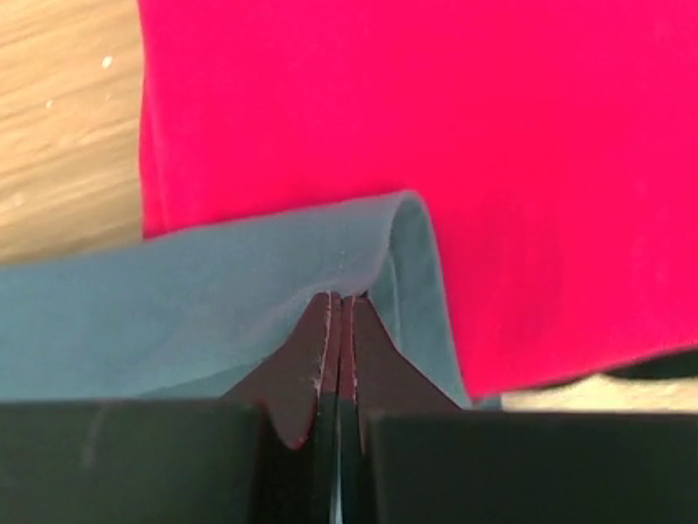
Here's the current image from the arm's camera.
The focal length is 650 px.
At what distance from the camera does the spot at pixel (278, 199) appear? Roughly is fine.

It's roughly 20 cm from the lens.

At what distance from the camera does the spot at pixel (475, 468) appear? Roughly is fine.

It's roughly 3 cm from the lens.

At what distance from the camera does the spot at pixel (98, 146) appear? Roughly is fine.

It's roughly 28 cm from the lens.

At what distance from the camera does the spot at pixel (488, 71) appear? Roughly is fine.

It's roughly 19 cm from the lens.

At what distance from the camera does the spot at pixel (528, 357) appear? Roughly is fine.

It's roughly 18 cm from the lens.

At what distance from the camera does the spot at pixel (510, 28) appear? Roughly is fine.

It's roughly 19 cm from the lens.

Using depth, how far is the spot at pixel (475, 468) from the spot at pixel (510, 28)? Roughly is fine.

They're about 18 cm apart.

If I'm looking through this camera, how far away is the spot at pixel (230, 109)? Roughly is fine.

Estimated at 21 cm.

